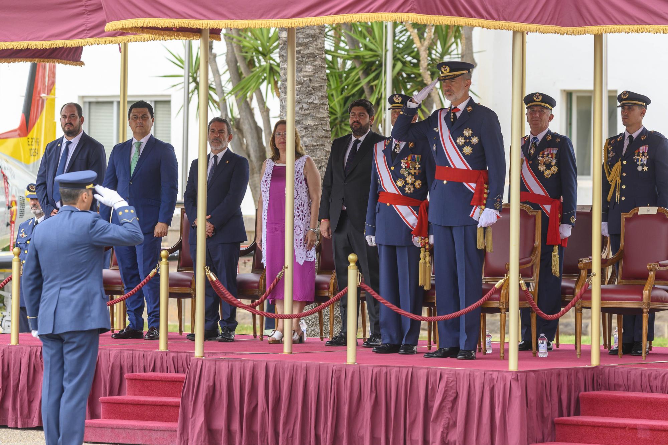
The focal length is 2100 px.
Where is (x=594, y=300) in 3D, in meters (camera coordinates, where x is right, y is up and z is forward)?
(1.61, -0.48, 13.03)

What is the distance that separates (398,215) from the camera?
1422cm

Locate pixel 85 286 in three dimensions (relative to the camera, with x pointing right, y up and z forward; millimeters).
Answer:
(-1363, -352, 11547)

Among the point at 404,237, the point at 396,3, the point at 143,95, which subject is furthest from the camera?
the point at 143,95

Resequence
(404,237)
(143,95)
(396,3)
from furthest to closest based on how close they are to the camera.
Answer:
(143,95) > (404,237) > (396,3)

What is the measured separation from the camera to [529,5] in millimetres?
11750

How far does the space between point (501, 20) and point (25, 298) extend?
3075mm

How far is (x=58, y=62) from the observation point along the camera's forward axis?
64.0ft

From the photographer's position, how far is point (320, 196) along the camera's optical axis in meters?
15.9

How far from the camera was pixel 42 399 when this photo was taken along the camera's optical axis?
38.1 ft

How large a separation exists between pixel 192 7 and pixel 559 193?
3.88 metres

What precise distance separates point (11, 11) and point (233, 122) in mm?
18643

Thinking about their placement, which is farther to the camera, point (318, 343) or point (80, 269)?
point (318, 343)

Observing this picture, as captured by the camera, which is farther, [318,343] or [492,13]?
[318,343]

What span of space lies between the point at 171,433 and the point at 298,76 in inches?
365

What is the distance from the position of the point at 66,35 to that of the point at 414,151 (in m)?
2.98

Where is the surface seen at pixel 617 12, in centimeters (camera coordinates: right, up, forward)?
(160, 118, 1188)

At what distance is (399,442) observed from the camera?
39.2 ft

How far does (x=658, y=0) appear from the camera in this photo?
11.9m

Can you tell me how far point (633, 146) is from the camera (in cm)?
1568

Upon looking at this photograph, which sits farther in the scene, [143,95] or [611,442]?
[143,95]

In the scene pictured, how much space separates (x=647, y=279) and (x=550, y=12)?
310 cm

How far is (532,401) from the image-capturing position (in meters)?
11.6
